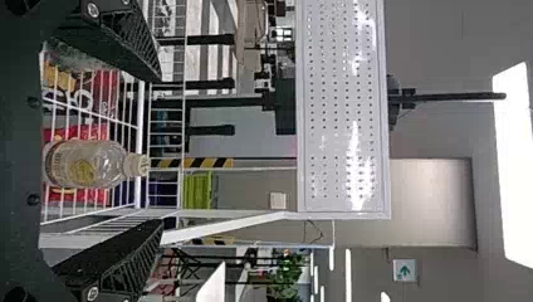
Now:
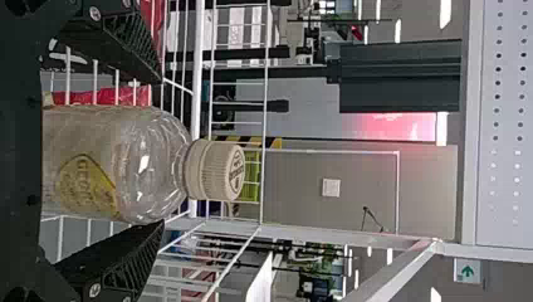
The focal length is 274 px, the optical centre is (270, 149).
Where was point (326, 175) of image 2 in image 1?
[272, 190]
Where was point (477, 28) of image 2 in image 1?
[299, 90]
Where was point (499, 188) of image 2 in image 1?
[315, 178]
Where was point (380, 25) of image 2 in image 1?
hidden
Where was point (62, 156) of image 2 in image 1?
[73, 161]
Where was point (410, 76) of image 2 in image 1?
hidden
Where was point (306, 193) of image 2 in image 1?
[256, 207]
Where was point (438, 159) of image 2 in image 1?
hidden
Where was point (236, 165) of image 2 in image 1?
[144, 163]
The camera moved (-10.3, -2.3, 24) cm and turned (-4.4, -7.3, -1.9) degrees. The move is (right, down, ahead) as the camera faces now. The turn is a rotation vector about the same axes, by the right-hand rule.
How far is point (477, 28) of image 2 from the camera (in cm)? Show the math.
Same point in image 1: (299, 90)
Lens distortion: small
Without the rotation = (299, 90) rotated by (4.4, 7.3, 1.9) degrees = (338, 68)
Shift in x = 338 - 477 = -139 px
Pixels from centre = 338 - 270 = 68 px
Depth = (focal length · move right - pixels from centre · move ahead) / shift = (274 · (-10.3) - 68 · 24) / (-139) = (-2822.2 - 1632) / (-139) = -4454.2 / (-139) = 32.0 cm
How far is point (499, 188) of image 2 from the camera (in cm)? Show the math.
Same point in image 1: (315, 178)
Lens distortion: small
Without the rotation = (315, 178) rotated by (4.4, 7.3, 1.9) degrees = (351, 159)
Shift in x = 351 - 499 = -148 px
Pixels from centre = 351 - 270 = 81 px
Depth = (focal length · move right - pixels from centre · move ahead) / shift = (274 · (-10.3) - 81 · 24) / (-148) = (-2822.2 - 1944) / (-148) = -4766.2 / (-148) = 32.2 cm
